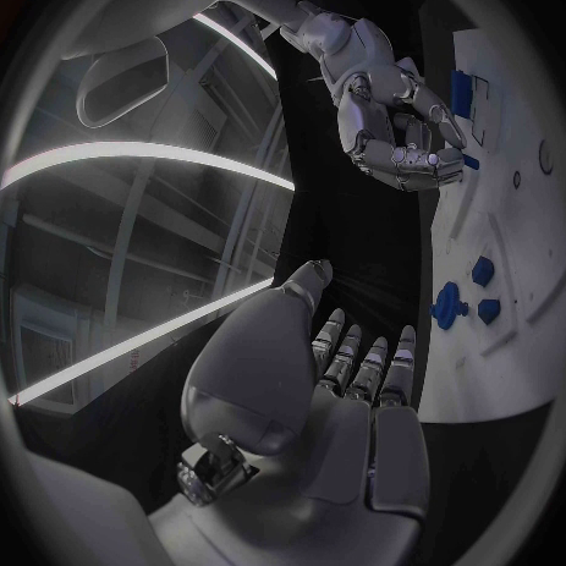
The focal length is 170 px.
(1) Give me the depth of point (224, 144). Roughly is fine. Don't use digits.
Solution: Two hundred eight centimetres
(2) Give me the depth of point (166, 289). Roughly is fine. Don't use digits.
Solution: One hundred ninety-eight centimetres
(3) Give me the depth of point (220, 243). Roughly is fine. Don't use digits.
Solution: Two hundred thirty centimetres
